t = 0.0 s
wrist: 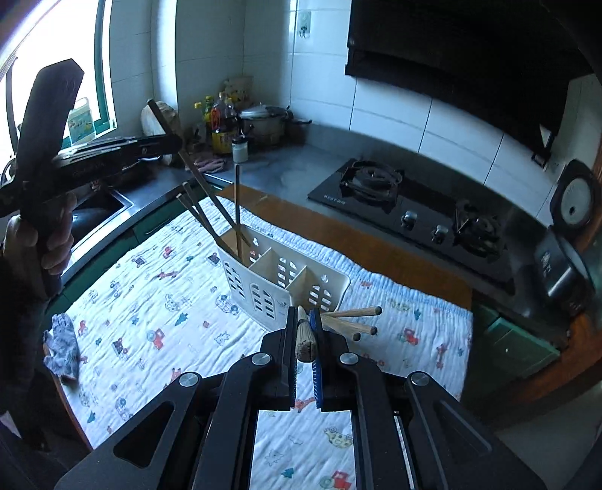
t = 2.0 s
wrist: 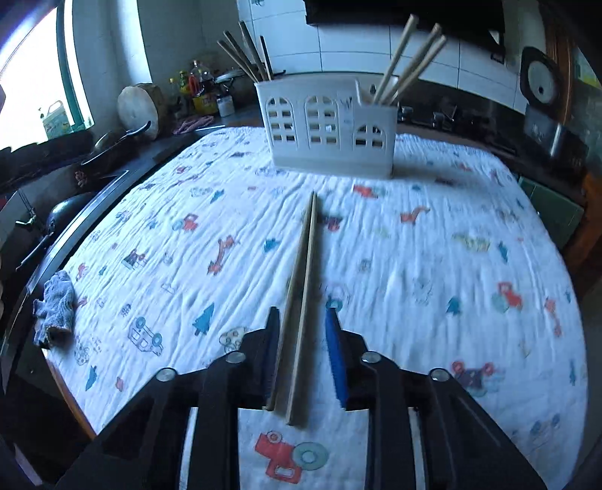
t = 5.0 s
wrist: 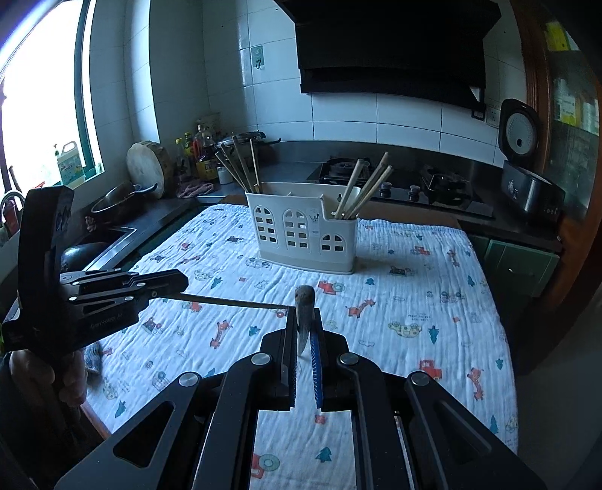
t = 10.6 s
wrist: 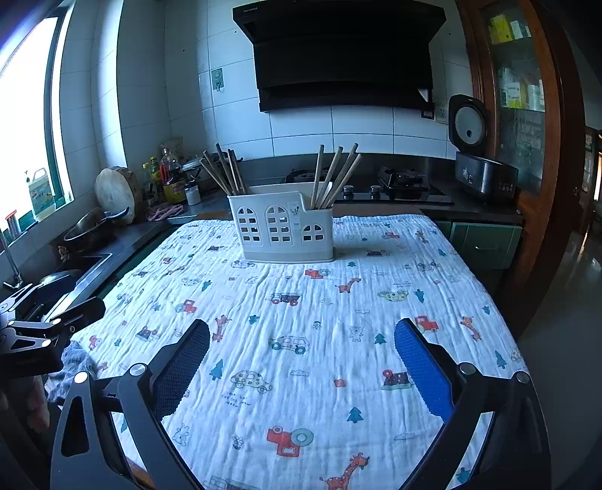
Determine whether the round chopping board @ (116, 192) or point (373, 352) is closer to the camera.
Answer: Of the round chopping board @ (116, 192) and point (373, 352), the lower depth value goes to point (373, 352).
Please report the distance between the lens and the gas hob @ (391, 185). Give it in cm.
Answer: The camera sees the gas hob @ (391, 185) at a depth of 89.5 cm.
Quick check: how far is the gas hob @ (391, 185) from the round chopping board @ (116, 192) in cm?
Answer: distance from the gas hob @ (391, 185) to the round chopping board @ (116, 192) is roughly 122.3 cm
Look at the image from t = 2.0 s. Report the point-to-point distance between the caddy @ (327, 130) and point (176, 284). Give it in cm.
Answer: As the crow flies, the caddy @ (327, 130) to point (176, 284) is 26.1 cm.
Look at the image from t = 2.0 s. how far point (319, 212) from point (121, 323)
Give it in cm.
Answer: A straight line from point (319, 212) to point (121, 323) would be 25.3 cm long.
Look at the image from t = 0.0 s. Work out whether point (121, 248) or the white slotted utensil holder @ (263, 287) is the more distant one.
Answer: From the camera's viewpoint, the farther of point (121, 248) and the white slotted utensil holder @ (263, 287) is point (121, 248).
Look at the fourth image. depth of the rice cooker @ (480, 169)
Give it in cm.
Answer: The z-distance from the camera to the rice cooker @ (480, 169) is 69.3 cm.
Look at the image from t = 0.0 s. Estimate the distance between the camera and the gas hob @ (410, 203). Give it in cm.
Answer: Relative to the camera, the gas hob @ (410, 203) sits at a depth of 73.9 cm.
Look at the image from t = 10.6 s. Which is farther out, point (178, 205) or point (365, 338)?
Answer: Of point (178, 205) and point (365, 338), the more remote from the camera is point (178, 205).
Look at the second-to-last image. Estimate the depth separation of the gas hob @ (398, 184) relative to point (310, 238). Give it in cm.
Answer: The gas hob @ (398, 184) sits deeper in the scene than point (310, 238), by 45.4 cm.
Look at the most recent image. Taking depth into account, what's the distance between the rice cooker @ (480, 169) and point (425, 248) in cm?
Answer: The distance separating the rice cooker @ (480, 169) and point (425, 248) is roughly 63.0 cm.
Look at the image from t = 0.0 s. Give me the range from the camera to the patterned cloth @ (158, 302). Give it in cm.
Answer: In camera coordinates, the patterned cloth @ (158, 302) has a depth of 39.7 cm.
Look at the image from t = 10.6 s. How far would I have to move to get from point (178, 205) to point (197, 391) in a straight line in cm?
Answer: Straight-line distance, point (178, 205) to point (197, 391): 88.7 cm.
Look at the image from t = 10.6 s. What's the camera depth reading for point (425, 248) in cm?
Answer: Point (425, 248) lies at roughly 46.2 cm from the camera.
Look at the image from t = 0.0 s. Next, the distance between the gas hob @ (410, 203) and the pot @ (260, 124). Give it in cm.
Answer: The Euclidean distance from the gas hob @ (410, 203) to the pot @ (260, 124) measures 71.4 cm.
